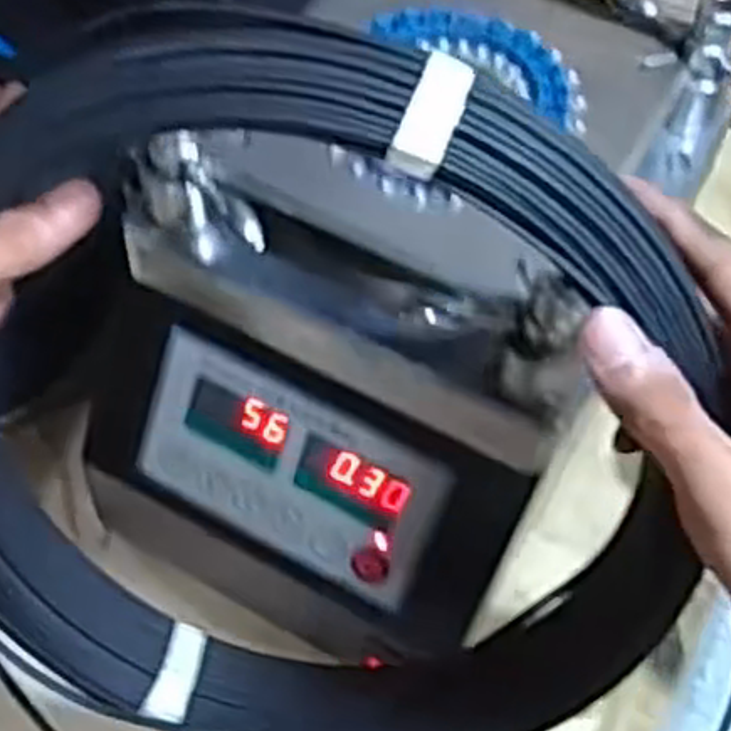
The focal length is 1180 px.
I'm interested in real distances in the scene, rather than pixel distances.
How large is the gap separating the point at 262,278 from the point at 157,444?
11.4cm

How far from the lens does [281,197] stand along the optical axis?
0.51 meters

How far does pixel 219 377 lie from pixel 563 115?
19.8cm

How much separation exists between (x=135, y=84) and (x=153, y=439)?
0.885 feet

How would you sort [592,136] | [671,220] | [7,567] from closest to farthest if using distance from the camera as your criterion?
[671,220], [7,567], [592,136]

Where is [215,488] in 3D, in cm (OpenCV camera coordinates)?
(-7.5, 6.1, 58.2)

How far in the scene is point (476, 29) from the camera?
54.9 centimetres

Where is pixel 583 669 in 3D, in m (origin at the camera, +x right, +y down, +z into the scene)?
(0.083, 0.116, 0.458)

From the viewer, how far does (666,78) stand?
0.55 m

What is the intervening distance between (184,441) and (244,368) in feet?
0.18

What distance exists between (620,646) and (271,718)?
15.1 centimetres

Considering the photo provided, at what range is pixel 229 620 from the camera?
2.161 feet

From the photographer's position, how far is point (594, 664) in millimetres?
453

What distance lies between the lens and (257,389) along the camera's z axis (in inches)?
21.99

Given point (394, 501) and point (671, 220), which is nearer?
point (671, 220)

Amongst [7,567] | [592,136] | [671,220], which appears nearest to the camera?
[671,220]

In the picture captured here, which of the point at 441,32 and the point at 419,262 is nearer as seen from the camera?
the point at 419,262

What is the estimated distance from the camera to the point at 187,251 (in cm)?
53.2

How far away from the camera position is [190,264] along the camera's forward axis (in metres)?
0.54

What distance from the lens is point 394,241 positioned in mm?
497

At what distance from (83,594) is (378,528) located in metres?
0.14

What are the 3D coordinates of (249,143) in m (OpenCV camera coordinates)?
(-0.051, -0.097, 0.510)
